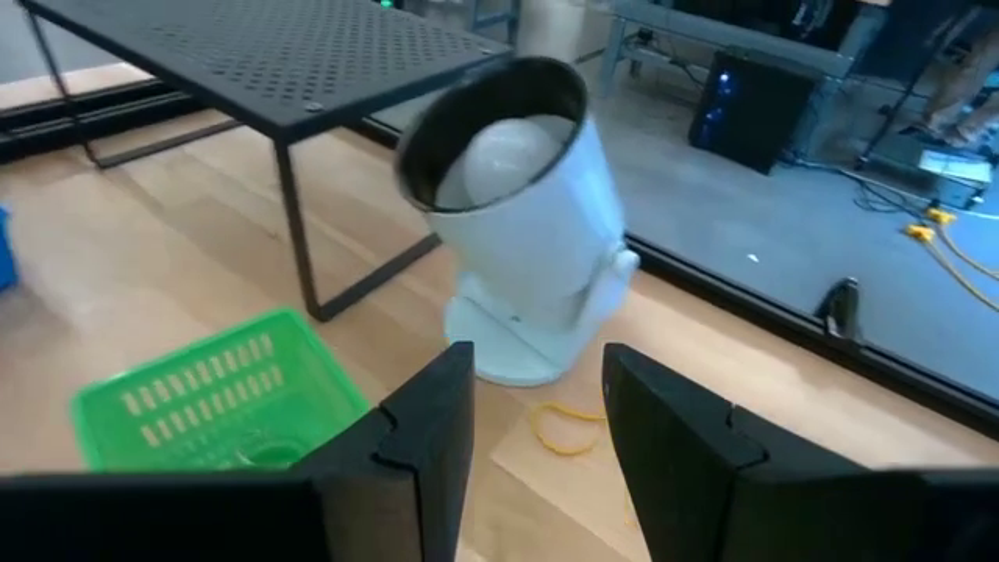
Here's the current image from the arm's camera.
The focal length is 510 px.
Input: Is the gap between the fingertips and the white cup smaller than 30 centimetres?
Output: Yep
